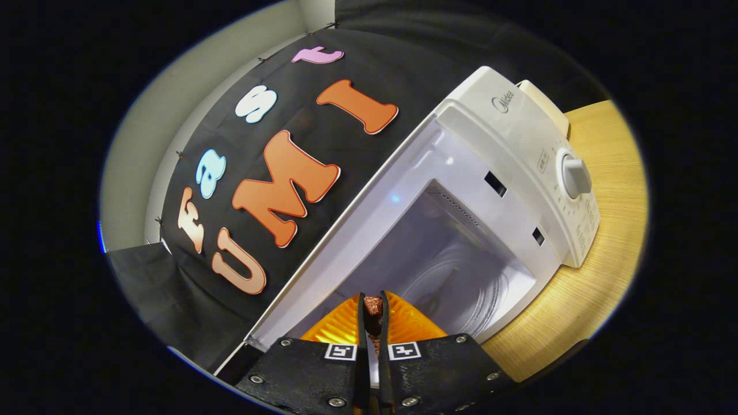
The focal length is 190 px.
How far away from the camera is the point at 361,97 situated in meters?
0.539

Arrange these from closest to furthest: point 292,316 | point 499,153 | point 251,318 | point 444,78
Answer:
1. point 499,153
2. point 292,316
3. point 444,78
4. point 251,318

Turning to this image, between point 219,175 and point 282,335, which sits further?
point 219,175

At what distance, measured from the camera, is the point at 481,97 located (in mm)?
78

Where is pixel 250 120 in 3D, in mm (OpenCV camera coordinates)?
(-504, -434, 564)

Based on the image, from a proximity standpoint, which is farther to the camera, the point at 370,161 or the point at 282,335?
the point at 370,161

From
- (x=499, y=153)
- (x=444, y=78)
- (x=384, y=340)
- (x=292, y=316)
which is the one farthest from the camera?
(x=444, y=78)

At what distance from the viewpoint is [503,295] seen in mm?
155

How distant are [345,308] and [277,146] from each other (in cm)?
64.8

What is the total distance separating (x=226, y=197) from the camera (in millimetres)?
607

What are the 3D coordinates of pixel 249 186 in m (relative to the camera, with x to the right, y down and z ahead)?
(-0.457, -0.108, 0.583)

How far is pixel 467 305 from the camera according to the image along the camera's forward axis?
0.637 feet

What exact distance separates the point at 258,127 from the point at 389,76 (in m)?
0.563

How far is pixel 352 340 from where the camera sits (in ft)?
0.235

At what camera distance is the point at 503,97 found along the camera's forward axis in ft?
0.249

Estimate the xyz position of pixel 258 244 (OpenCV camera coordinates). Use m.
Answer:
(-0.439, 0.143, 0.616)

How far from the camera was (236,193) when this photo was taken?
58.4cm

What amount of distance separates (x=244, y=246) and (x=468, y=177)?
0.826m

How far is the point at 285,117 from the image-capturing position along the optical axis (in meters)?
0.556

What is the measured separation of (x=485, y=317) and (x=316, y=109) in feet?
2.496

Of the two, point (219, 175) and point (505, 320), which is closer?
point (505, 320)

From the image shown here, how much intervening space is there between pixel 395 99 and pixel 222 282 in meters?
1.195

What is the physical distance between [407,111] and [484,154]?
0.569 meters
